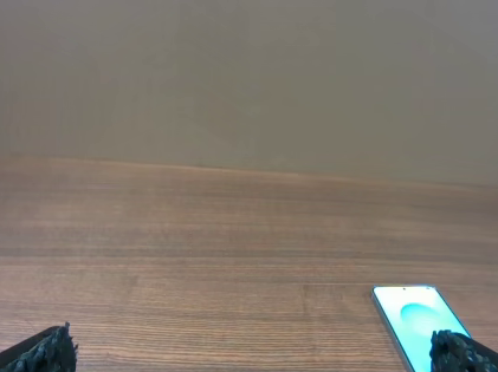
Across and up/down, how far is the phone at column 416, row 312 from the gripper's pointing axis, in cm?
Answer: It's 14.6 cm right and 16.9 cm down in the gripper's frame.
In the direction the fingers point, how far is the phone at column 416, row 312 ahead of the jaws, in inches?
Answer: Around 8.3 in forward.
